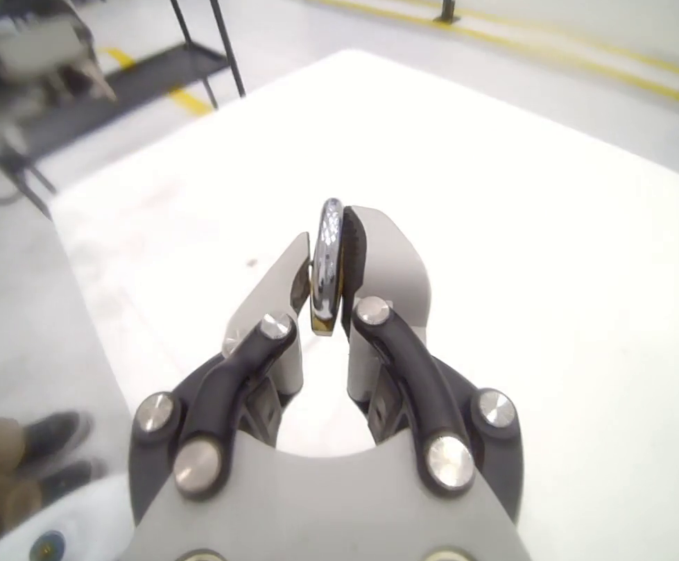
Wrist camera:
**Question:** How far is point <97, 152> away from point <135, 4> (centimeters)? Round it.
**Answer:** 220 cm

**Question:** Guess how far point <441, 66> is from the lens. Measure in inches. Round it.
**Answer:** 67 in

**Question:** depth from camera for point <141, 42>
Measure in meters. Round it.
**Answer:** 2.17 m

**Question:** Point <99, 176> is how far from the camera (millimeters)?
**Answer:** 454 mm

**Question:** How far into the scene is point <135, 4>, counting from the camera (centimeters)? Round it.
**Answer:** 262 cm

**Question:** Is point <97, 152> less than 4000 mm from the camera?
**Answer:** yes

